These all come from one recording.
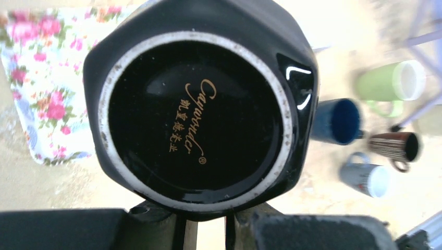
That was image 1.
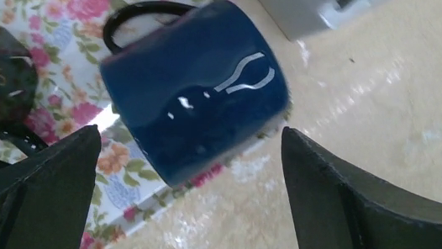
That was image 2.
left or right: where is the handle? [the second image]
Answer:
left
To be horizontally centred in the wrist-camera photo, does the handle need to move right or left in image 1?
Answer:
left
